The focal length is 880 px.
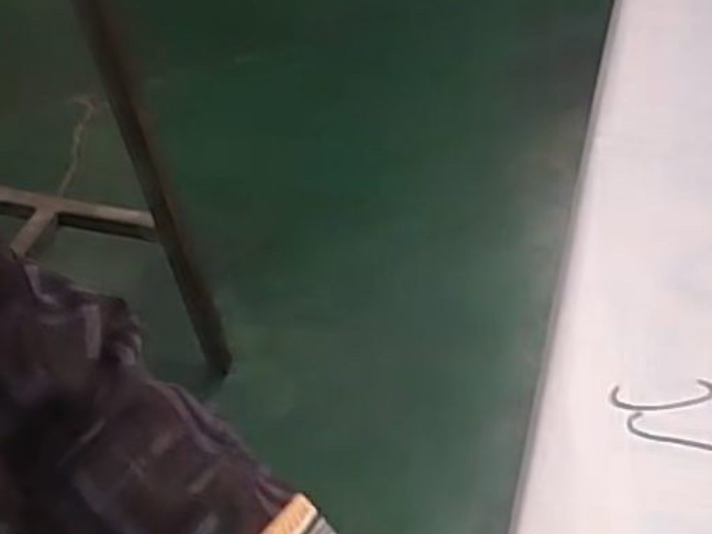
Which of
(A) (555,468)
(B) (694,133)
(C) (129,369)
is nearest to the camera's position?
(C) (129,369)

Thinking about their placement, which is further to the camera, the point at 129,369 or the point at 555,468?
the point at 555,468

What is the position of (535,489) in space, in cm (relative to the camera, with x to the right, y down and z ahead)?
(8.6, 10.5, 42.8)

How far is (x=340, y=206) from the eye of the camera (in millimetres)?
1929

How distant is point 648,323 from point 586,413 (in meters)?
0.07

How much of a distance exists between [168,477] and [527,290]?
52.09 inches

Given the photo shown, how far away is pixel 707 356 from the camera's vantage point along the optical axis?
463mm

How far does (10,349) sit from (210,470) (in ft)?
0.28

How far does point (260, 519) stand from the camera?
0.34m

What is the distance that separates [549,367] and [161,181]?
80.2 cm

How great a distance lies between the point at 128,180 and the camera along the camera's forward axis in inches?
84.17

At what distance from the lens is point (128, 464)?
33.8 cm

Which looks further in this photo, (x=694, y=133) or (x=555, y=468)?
(x=694, y=133)

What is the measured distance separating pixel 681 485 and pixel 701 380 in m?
0.06

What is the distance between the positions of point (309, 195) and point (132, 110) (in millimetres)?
852

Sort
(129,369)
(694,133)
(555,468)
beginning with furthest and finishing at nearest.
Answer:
(694,133)
(555,468)
(129,369)

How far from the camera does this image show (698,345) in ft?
1.54

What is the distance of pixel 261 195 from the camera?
1.88 m

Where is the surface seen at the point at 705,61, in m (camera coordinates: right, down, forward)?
(0.260, -0.153, 0.633)

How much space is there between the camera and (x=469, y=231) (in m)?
1.87

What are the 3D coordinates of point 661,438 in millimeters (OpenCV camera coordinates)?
(151, 84, 437)

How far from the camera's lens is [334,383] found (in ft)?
5.15
